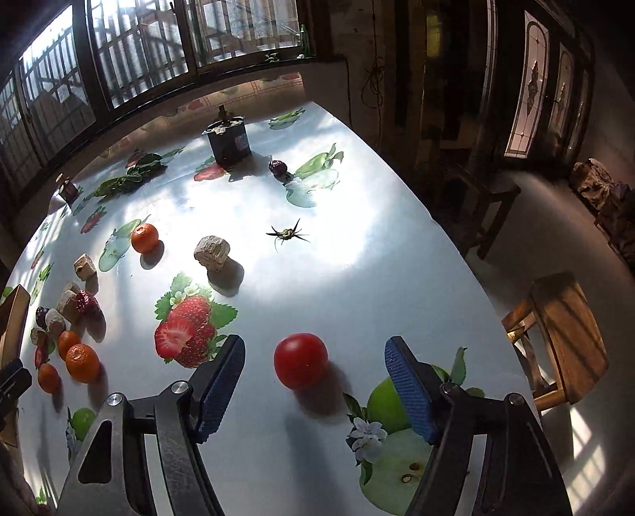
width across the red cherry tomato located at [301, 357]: 1.2 inches
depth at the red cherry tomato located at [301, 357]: 4.7 inches
